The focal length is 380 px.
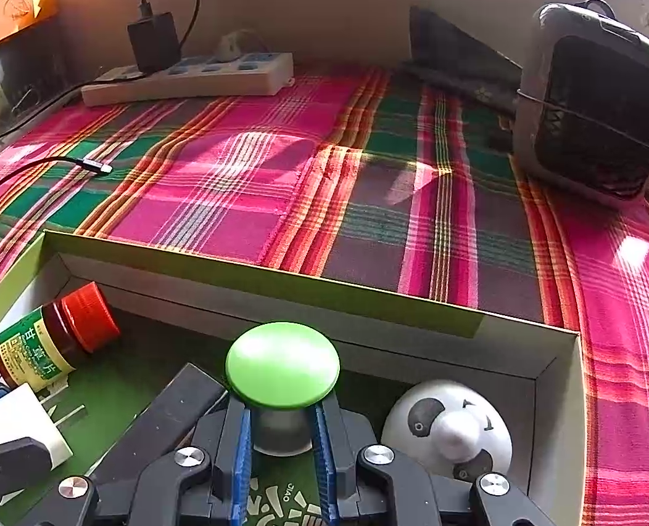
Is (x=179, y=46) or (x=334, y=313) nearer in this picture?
(x=334, y=313)

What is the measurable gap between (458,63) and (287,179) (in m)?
0.249

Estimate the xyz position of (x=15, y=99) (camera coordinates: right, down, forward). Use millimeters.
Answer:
(-449, -261, 389)

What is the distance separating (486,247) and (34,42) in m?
0.644

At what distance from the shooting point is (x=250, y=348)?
10.8 centimetres

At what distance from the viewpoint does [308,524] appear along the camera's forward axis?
0.102m

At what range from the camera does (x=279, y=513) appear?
0.104 m

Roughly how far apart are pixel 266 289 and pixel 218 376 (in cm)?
4.0

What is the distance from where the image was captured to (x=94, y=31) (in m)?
0.414

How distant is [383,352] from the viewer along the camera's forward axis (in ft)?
0.456

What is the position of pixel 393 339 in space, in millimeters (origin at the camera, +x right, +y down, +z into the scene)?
(25, 27, 134)

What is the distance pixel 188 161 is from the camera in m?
0.253

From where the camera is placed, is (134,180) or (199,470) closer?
(199,470)

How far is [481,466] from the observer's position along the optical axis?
0.097 m

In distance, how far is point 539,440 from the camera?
0.113 metres

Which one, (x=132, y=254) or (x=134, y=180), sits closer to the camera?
(x=132, y=254)

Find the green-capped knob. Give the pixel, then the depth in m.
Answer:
[282,372], 0.102 m

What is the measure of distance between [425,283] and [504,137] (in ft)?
0.641
